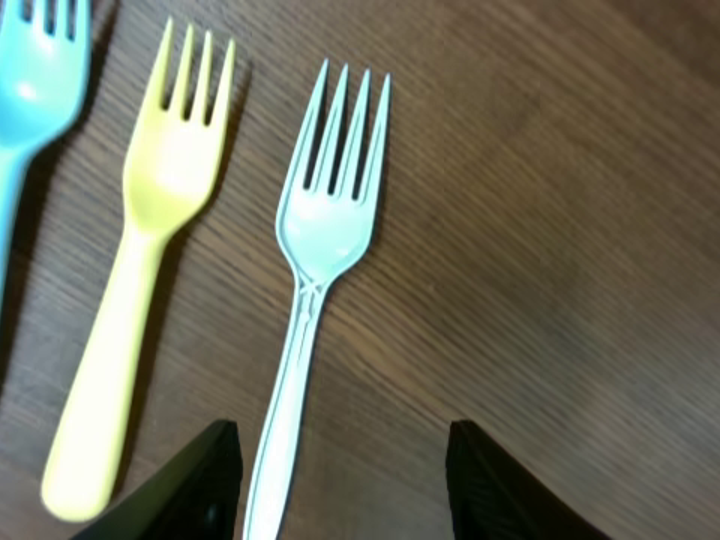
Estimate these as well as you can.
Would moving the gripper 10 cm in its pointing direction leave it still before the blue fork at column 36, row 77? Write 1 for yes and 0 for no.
0

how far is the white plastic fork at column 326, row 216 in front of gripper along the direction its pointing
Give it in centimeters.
7

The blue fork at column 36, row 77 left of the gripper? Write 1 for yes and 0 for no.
1

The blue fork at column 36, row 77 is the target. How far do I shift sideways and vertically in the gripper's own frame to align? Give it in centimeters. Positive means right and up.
-9, 6

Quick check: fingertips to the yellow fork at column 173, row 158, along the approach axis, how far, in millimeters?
72

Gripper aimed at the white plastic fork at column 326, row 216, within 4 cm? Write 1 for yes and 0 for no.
1

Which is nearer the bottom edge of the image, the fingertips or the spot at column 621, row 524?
the spot at column 621, row 524

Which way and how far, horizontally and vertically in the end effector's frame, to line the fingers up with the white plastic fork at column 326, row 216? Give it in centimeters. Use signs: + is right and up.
-1, 2

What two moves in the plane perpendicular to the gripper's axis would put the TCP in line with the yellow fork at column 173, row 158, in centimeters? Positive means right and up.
-5, 4

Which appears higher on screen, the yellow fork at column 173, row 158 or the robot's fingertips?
the yellow fork at column 173, row 158

